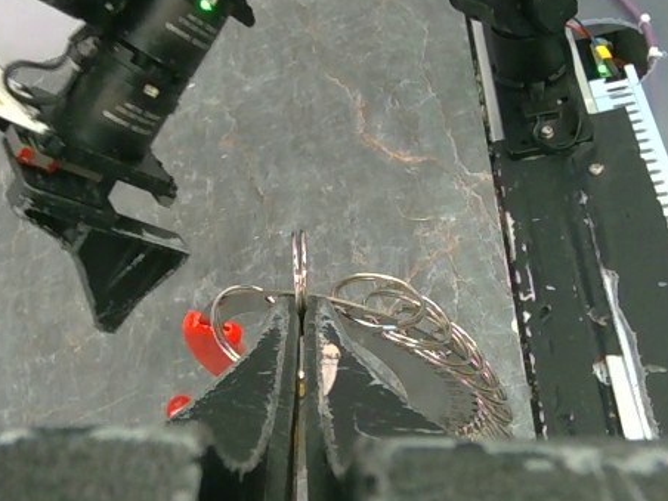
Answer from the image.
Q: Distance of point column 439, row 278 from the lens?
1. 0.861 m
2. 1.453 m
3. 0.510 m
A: 3
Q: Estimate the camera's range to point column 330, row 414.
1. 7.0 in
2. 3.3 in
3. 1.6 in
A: 2
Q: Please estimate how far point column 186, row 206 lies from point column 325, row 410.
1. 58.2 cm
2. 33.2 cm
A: 1
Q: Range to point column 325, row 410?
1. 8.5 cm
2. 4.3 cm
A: 1
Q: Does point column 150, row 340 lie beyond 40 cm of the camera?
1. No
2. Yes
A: 2
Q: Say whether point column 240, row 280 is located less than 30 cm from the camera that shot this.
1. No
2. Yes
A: 1
